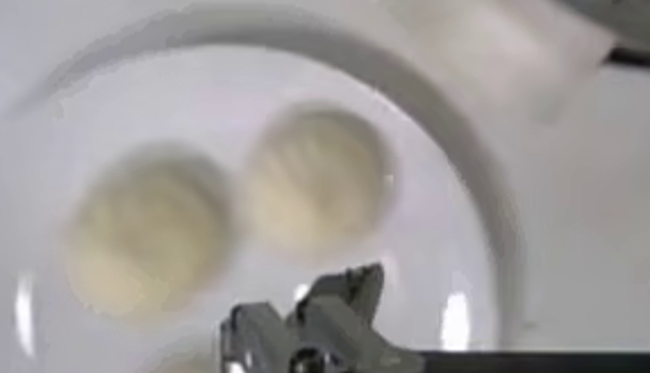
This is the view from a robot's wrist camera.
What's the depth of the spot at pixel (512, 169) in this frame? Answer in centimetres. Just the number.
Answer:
46.0
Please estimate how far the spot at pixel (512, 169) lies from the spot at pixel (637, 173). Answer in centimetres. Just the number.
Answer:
8.7
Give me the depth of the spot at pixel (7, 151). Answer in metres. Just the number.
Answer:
0.440
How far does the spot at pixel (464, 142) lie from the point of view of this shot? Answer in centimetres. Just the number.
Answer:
45.6
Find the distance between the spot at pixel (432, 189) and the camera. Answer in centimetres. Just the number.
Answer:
45.3
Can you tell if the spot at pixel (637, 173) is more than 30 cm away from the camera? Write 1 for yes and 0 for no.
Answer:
1
